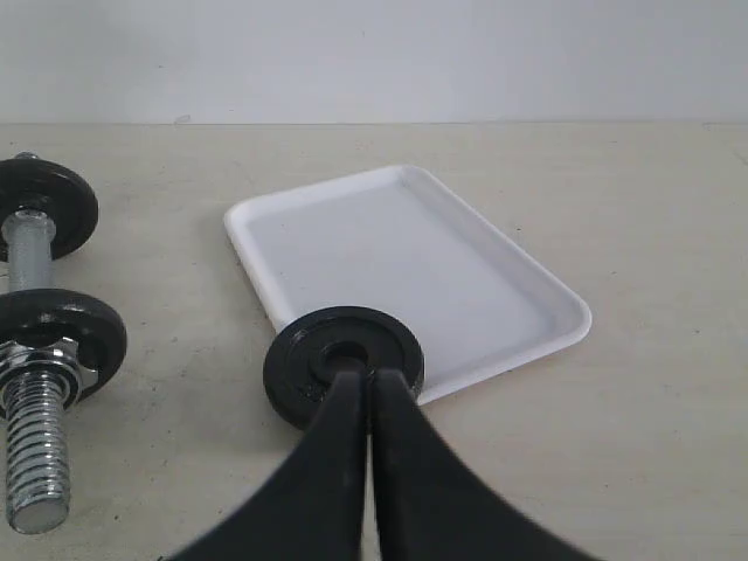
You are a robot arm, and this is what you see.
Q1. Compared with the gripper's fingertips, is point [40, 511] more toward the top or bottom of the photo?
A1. Bottom.

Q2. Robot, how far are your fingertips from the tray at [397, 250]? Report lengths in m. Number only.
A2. 0.348

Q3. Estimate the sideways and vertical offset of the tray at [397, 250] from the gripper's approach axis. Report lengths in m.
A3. right: 0.025, down: 0.087

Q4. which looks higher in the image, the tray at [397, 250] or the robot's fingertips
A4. The tray at [397, 250].

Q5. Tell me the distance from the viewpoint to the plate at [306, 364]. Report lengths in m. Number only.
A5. 0.334

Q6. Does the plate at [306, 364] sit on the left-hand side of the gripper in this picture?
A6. Yes.

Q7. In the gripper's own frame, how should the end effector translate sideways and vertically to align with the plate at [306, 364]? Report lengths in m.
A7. left: 0.035, down: 0.104

